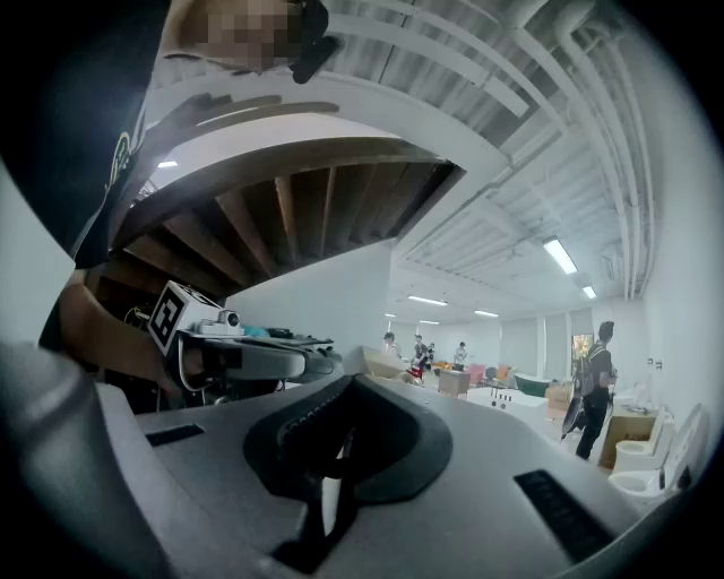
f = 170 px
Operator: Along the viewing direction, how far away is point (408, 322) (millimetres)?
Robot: The depth is 5670 millimetres.
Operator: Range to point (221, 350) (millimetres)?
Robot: Around 131 millimetres.
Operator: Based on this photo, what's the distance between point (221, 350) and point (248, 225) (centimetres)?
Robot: Approximately 106.8 centimetres.
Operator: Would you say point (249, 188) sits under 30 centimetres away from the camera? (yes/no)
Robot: No
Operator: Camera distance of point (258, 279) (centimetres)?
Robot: It's 161.3 centimetres away.
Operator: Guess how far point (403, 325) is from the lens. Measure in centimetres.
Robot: Maybe 566.4 centimetres.
